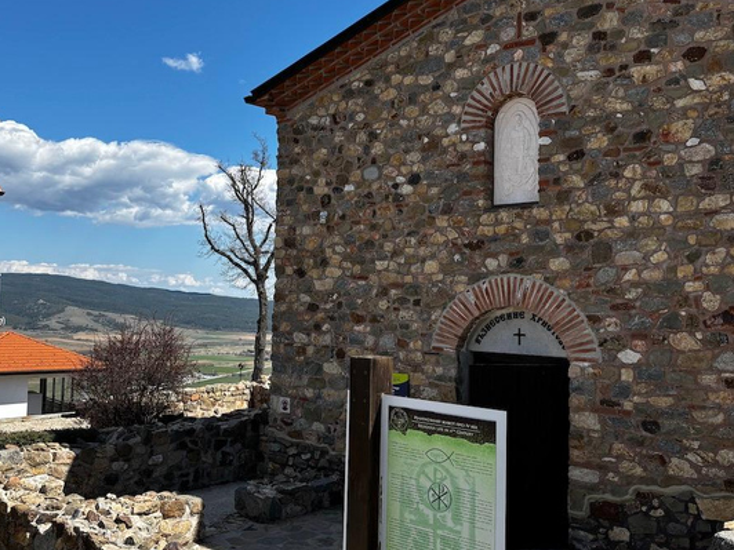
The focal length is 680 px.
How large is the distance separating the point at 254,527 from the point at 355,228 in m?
4.57

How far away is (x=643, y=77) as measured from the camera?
7864 millimetres

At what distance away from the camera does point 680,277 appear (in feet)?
24.5

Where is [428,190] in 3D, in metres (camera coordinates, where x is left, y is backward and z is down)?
(-0.85, -9.55, -1.18)

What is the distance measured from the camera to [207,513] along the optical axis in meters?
9.79

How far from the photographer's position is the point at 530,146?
344 inches

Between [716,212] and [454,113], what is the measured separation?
3575 mm

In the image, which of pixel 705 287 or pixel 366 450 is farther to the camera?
pixel 705 287

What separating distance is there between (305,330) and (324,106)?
3628 millimetres

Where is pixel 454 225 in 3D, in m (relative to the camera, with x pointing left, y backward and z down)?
(-1.18, -9.22, -0.67)

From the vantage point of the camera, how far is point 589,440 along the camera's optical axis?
26.0 ft

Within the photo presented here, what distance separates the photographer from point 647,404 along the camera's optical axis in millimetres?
7580

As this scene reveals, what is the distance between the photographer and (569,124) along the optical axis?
8297 mm

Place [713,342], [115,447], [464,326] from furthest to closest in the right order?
[115,447], [464,326], [713,342]

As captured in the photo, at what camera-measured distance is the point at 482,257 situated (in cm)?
892

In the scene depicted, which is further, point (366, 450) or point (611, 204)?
point (611, 204)

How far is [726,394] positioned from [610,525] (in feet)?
6.38

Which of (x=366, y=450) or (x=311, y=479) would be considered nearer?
(x=366, y=450)

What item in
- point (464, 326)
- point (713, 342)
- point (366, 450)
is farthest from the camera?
point (464, 326)

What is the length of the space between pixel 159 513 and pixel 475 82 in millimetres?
6922

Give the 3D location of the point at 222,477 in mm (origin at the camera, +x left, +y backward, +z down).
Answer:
(2613, -12030, 3674)

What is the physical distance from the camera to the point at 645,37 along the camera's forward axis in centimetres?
789

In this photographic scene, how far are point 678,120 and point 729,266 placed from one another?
1.69m
